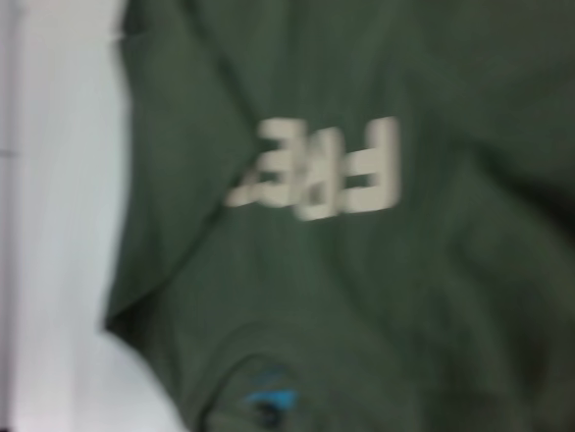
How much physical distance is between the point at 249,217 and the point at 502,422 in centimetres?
20.4

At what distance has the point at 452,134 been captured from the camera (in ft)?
0.857

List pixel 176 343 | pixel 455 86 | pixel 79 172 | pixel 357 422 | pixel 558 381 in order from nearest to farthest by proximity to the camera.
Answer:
pixel 558 381
pixel 455 86
pixel 357 422
pixel 176 343
pixel 79 172

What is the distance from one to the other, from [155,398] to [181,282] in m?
0.113

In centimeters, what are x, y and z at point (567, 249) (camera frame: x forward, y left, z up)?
(21.8, -10.1, -1.2)

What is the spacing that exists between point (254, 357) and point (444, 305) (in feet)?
0.515

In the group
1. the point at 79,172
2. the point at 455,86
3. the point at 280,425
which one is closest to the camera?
the point at 455,86

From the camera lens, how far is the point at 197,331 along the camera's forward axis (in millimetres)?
433

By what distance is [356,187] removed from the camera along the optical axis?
0.309 m

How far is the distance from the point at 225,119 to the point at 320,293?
0.483ft

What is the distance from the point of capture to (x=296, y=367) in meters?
0.348

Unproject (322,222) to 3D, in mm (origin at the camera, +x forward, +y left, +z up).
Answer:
(330, -19, -4)

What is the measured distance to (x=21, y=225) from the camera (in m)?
0.844

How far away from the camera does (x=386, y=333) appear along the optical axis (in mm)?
291

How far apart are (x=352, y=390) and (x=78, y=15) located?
0.545 metres

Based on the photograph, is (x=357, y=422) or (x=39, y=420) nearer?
(x=357, y=422)

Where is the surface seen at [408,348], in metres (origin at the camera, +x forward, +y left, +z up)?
(0.279, -0.057, -0.062)

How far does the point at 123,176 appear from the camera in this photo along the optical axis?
0.567 meters

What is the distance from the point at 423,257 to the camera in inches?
10.66

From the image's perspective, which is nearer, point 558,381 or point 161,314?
point 558,381

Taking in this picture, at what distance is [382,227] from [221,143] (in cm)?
16.2

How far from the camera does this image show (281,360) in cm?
35.9

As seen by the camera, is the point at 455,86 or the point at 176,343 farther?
the point at 176,343
